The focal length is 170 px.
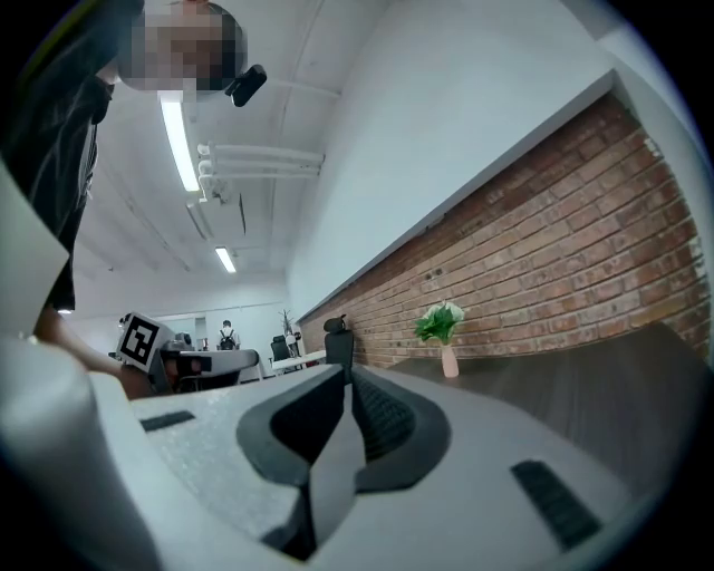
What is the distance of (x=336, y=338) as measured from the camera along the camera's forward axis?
1667 mm

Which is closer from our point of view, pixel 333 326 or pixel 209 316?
pixel 333 326

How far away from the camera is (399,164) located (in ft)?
2.443

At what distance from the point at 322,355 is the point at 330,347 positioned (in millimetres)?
463

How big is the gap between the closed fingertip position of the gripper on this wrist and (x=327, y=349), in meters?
1.788

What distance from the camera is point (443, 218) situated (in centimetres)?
73.1

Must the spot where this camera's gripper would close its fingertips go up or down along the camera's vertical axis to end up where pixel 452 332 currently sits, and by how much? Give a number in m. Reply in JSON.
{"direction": "down", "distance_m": 0.139}

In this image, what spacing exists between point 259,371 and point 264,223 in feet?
11.652

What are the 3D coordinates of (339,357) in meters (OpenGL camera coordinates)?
(-0.091, -0.703, -1.537)

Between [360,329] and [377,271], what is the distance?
625 millimetres

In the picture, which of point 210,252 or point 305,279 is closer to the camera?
point 305,279

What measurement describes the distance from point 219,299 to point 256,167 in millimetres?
3829

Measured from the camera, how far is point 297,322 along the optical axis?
4167 millimetres

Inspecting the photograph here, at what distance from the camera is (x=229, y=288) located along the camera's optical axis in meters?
4.083

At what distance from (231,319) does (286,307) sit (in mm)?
1526

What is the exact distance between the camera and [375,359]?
4.567 feet

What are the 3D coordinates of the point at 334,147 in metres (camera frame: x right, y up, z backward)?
(-0.143, 1.309, -1.350)

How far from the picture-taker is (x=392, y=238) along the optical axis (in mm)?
884

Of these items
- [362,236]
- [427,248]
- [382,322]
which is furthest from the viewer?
[382,322]

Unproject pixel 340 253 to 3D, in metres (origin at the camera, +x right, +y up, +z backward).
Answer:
(-0.074, 0.269, -1.460)

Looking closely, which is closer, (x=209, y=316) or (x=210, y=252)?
(x=210, y=252)

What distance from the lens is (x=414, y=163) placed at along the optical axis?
667mm

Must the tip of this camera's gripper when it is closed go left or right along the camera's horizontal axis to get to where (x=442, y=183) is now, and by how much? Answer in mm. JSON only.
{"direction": "right", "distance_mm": 385}

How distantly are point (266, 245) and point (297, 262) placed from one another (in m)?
1.132

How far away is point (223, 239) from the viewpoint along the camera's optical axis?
244.4cm

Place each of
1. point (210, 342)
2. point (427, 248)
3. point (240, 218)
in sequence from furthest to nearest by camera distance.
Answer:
point (210, 342) → point (240, 218) → point (427, 248)

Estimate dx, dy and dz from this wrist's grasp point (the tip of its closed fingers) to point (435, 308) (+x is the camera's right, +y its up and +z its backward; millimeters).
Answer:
(361, -46, -534)
